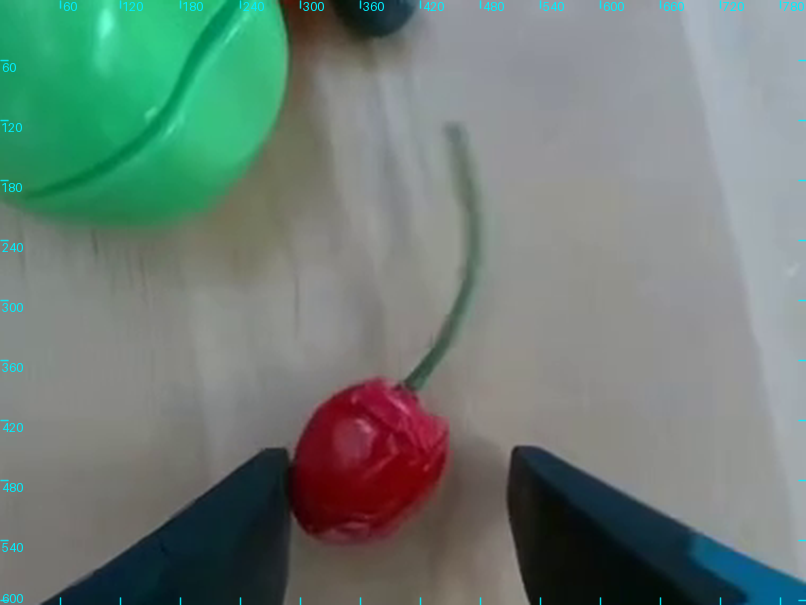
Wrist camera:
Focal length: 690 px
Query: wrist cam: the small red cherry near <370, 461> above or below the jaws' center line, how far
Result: Up: 1.1 centimeters.
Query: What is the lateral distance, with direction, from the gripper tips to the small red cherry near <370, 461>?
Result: Left: 0.7 centimeters.
